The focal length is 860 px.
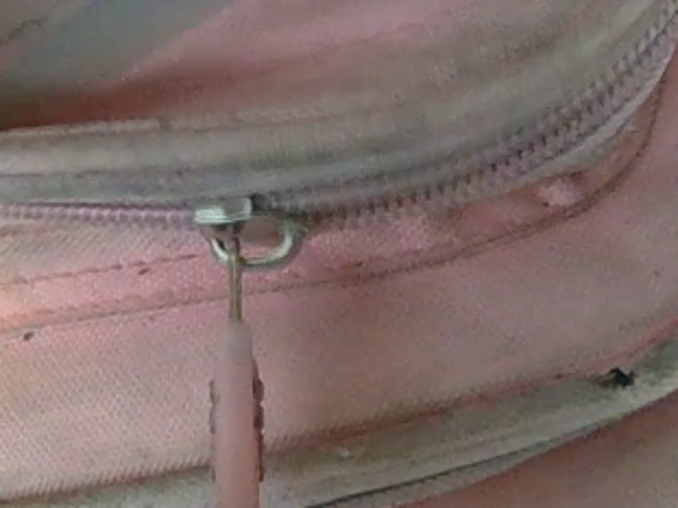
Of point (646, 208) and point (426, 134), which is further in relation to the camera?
point (646, 208)

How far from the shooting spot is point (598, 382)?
12.4 cm

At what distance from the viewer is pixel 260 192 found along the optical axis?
104 millimetres

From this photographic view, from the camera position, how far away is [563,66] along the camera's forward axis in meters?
0.113

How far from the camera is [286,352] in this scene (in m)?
0.124

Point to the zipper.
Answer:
(458, 162)

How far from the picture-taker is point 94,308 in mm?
123

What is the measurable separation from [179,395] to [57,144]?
0.039 meters

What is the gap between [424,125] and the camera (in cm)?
10.6

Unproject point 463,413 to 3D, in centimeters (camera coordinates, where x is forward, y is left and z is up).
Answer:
(12.5, -1.7, -2.2)

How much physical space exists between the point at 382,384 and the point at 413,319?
0.034 ft

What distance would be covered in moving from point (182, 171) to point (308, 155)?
0.049ft

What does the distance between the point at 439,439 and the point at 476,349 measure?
0.014 meters

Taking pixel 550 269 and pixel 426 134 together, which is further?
pixel 550 269

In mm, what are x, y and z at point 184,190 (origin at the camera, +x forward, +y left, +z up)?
(101, 19, 8)

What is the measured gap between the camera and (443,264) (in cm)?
12.7

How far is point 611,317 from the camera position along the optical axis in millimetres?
126
